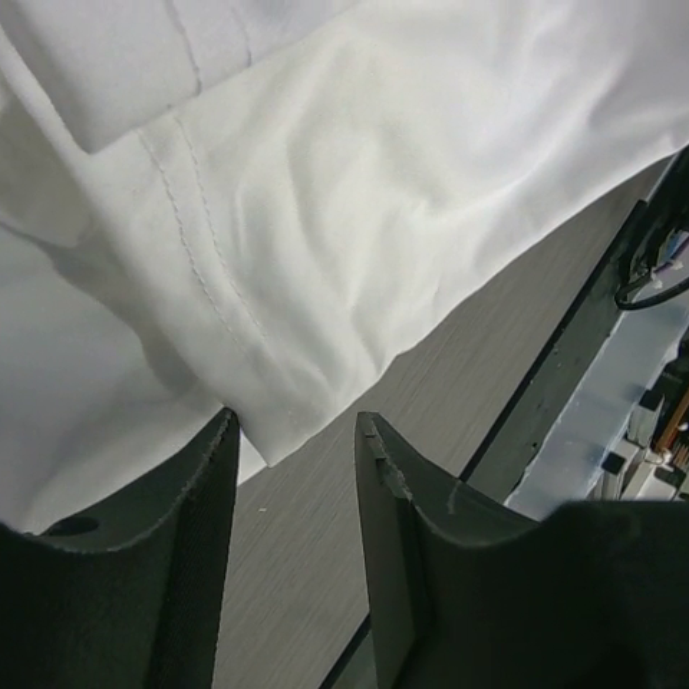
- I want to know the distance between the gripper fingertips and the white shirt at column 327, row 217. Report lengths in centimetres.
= 5.2
